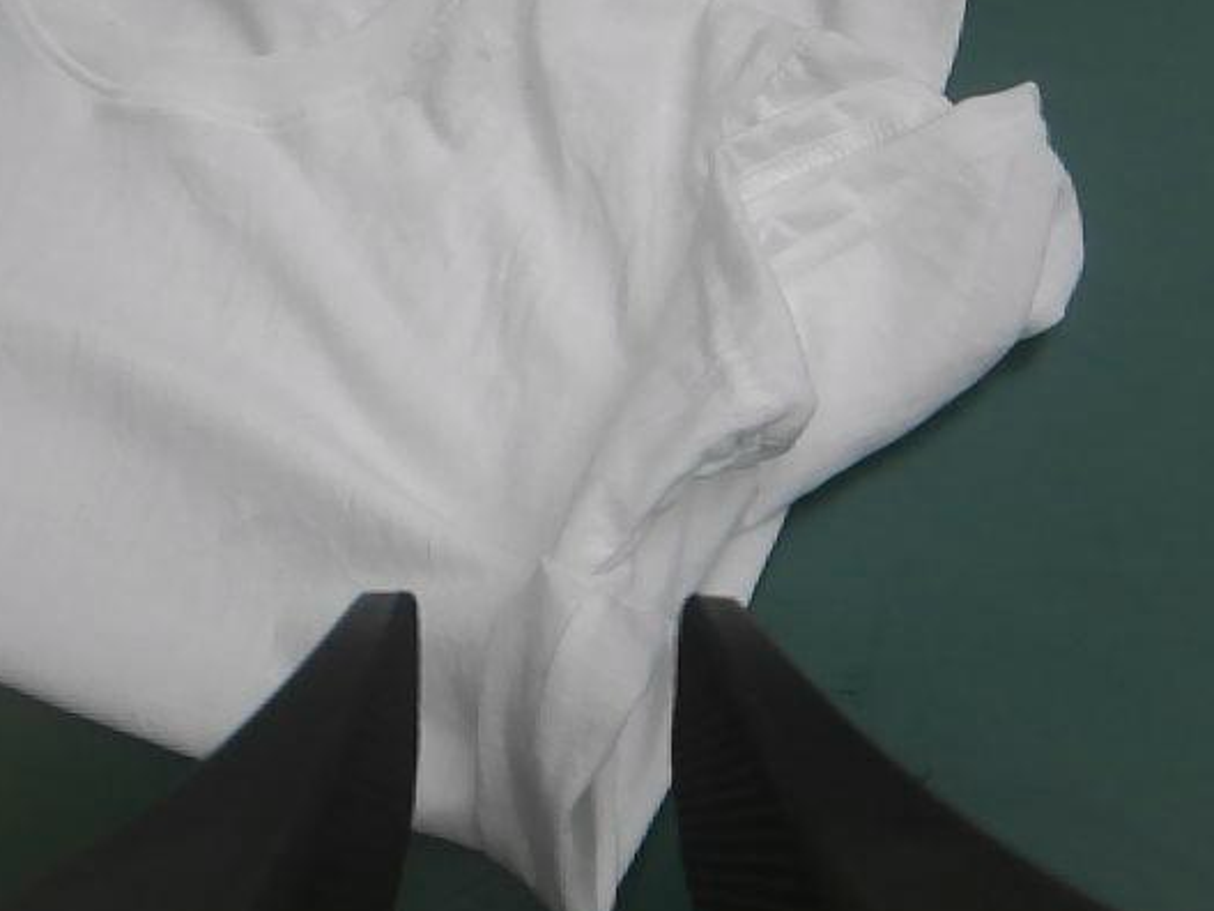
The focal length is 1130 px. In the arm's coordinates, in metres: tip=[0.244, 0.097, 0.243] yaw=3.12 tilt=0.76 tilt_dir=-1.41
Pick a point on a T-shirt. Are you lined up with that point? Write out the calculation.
T-shirt: at (288, 247)
Spot straight below the gripper: (641, 762)
Error right in the image ~ -0.100 m
Error up in the image ~ 0.141 m
Image right, in the arm's axes = (cos(yaw), sin(yaw)) = (cos(3.12), sin(3.12)) = (-1.000, 0.022)
Image up, in the arm's axes = (-sin(yaw), cos(yaw)) = (-0.022, -1.000)
Move = error right * image right + error up * image up = -0.100 * (-1.000, 0.022) + 0.141 * (-0.022, -1.000) = (0.097, -0.143) m
Goal = tip + move = (0.244, 0.097) + (0.097, -0.143) = (0.341, -0.046) m
Distance to move = sqrt(0.097**2 + (-0.143)**2) = 0.173 m
Lined up (within 0.02 m)? 0.173 >= 0.02, so no
